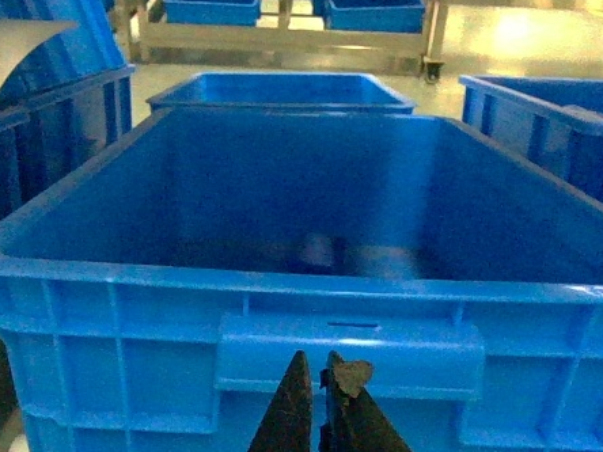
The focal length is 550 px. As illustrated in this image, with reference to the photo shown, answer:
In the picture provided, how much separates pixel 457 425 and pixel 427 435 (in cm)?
1.4

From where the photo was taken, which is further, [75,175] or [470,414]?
[75,175]

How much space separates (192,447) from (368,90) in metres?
0.772

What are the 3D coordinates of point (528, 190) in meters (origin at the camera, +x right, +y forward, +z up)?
(0.158, 0.393, 0.024)

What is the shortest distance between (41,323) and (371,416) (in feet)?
0.575

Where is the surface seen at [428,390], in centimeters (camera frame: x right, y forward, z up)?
(4.9, 21.1, -6.4)

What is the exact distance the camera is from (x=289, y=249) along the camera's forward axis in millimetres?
628

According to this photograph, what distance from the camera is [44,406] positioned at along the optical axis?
23.6cm

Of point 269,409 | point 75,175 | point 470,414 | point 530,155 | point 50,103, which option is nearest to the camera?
point 269,409

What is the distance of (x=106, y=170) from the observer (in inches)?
14.36

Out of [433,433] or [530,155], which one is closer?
[433,433]

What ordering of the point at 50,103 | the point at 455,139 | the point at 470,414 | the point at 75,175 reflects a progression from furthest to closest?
the point at 50,103, the point at 455,139, the point at 75,175, the point at 470,414

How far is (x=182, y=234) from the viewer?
632 mm

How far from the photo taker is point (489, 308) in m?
0.215

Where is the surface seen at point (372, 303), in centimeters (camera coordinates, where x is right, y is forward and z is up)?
(2.7, 21.2, -3.0)

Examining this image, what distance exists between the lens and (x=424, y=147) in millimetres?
604

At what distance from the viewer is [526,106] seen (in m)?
0.747

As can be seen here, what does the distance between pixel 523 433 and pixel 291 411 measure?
7.90 inches

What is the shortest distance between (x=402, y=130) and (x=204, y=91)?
0.497 metres

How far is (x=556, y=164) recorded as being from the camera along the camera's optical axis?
67.5 cm

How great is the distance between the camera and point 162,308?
214 mm

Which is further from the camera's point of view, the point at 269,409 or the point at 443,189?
the point at 443,189

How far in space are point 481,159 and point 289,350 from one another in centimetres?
33.7
